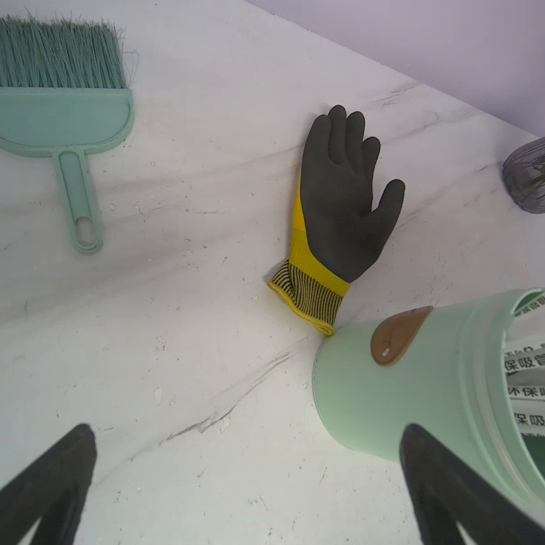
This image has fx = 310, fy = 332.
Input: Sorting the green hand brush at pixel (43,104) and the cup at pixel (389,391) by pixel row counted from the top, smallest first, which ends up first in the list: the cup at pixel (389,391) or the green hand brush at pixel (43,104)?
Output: The green hand brush
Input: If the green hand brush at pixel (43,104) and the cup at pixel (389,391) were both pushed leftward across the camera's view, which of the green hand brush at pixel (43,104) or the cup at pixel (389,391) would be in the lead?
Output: The green hand brush
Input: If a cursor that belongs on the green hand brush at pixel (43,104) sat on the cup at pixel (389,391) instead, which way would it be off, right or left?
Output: Right
